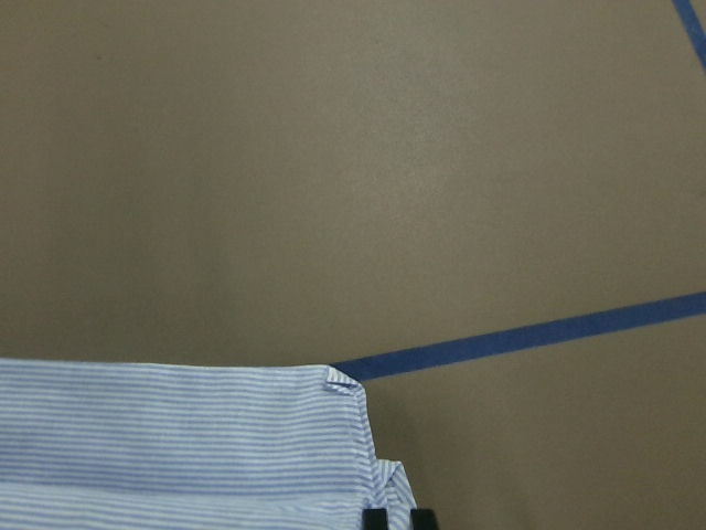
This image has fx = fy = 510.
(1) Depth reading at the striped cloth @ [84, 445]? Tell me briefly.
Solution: It's about 20.4 cm away.
